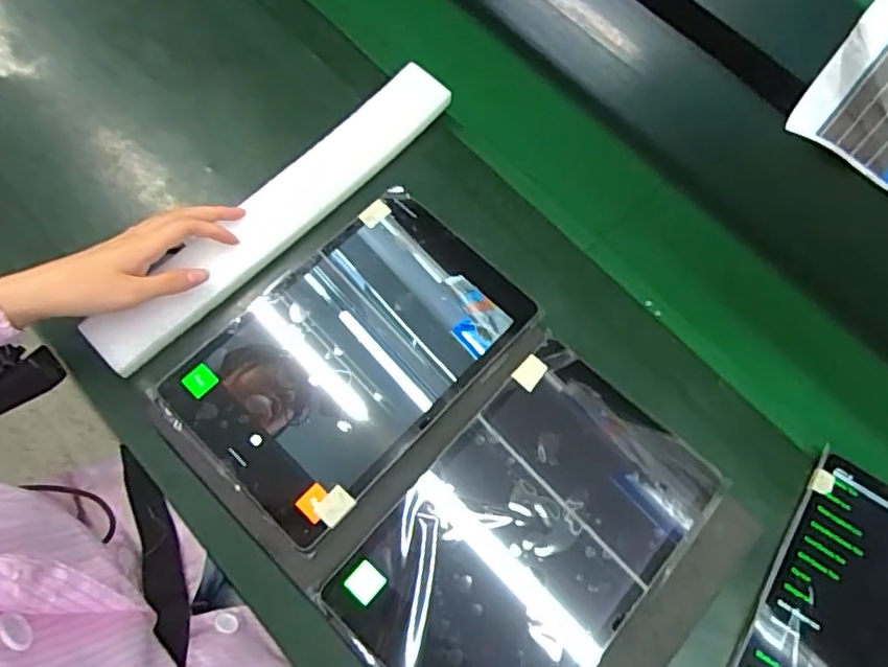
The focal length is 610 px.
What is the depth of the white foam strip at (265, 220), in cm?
52.2
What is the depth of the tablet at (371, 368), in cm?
48.2
